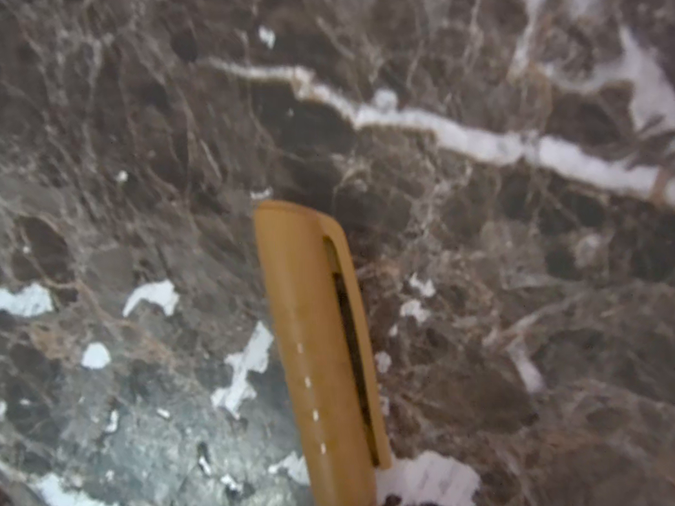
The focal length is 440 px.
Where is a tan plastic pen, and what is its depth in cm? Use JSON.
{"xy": [303, 247], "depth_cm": 7.9}
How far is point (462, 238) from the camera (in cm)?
8.9
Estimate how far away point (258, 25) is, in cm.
8.7
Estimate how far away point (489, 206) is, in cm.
8.8
